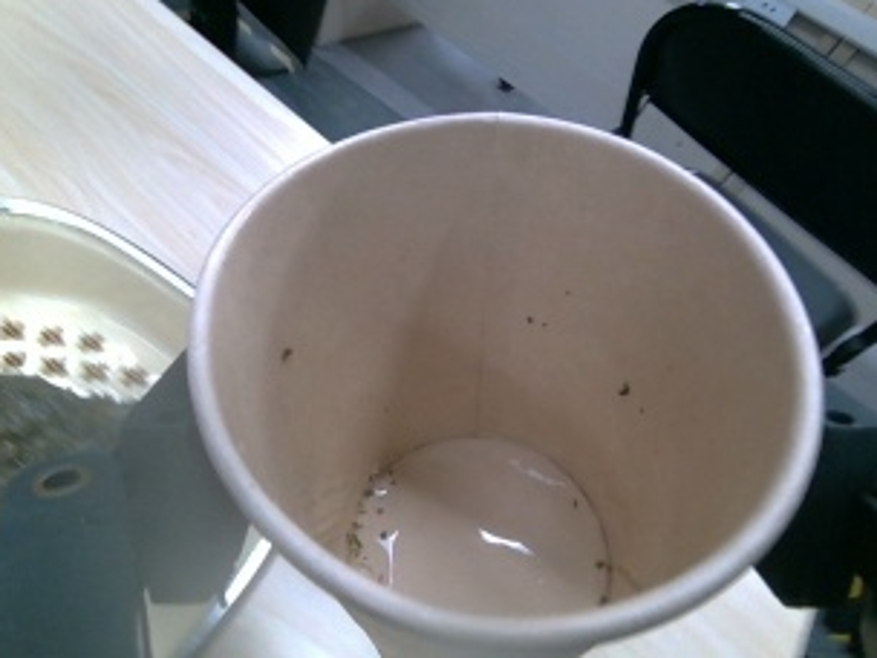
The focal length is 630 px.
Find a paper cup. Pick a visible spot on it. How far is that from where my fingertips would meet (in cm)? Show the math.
Where the fingertips would meet: pixel (463, 346), depth: about 11.2 cm
Paper cup: pixel (512, 385), depth: about 14.8 cm
Ahead = object depth - fingertip depth = 14.8 - 11.2 = 3.6 cm
Right of the fingertips: about 1.4 cm
Down from the fingertips: about 1.1 cm
Straight-line distance = sqrt(ahead^2 + right^2 + down^2) = sqrt(3.6^2 + 1.4^2 + 1.1^2) = 4.0 cm
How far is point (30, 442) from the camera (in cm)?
16.3
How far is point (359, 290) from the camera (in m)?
0.11
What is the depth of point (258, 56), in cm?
177.2
